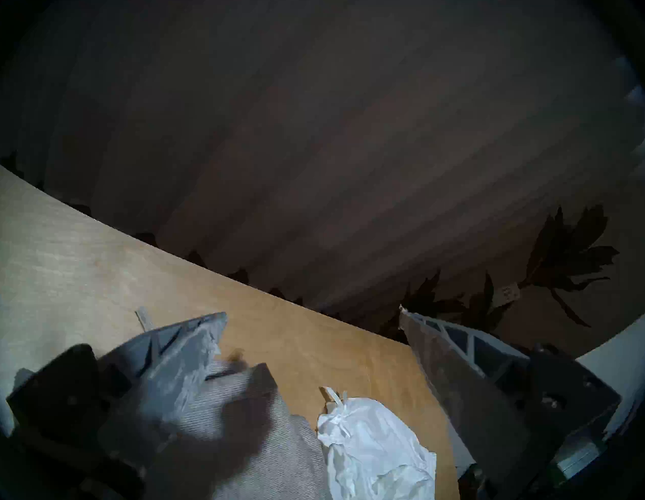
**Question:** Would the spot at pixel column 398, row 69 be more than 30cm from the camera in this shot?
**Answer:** yes

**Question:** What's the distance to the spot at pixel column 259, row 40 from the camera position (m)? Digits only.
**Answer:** 0.489

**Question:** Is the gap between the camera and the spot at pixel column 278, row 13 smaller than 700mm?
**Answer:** yes

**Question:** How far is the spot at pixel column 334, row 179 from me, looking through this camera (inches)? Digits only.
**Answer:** 31.8

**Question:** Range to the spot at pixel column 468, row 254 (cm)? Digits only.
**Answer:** 119.9

